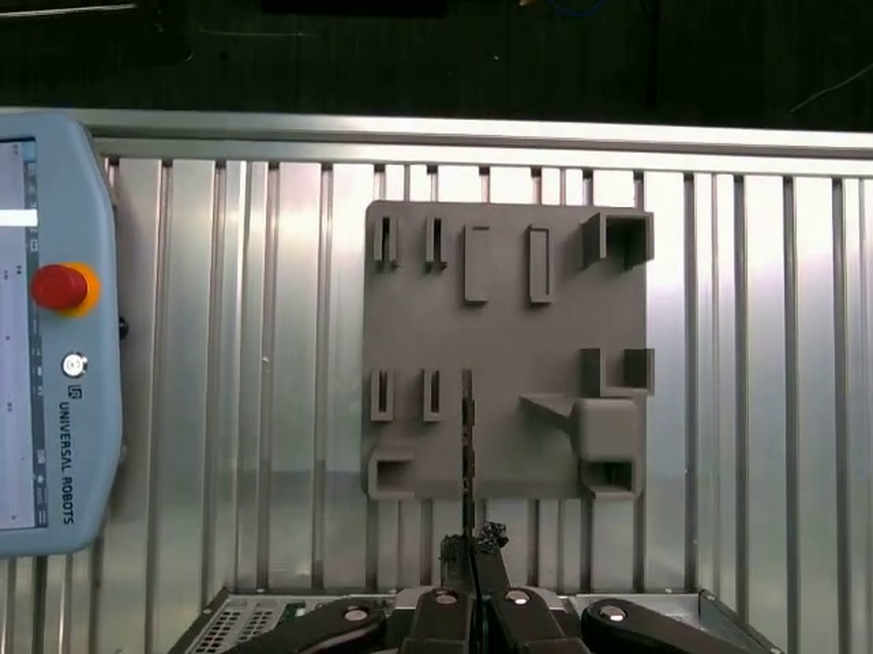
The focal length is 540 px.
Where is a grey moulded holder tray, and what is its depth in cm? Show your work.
Location: (525, 296)
Edges: (506, 497), (510, 206)
Apparent span = √((510 − 506)² + (497 − 206)²) = 291 px
Real span ≈ 21.4 cm
Depth = focal length × real span ÷ apparent span = 540 × 21.4 ÷ 291 = 39.7 cm
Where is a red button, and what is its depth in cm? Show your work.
Location: (59, 286)
Edges: (60, 265), (60, 309)
Apparent span = 309 − 265 = 44 px
Real span ≈ 2.8 cm
Depth = focal length × real span ÷ apparent span = 540 × 2.8 ÷ 44 = 34.4 cm
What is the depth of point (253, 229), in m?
0.401
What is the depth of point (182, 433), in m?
0.393
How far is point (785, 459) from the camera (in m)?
0.409
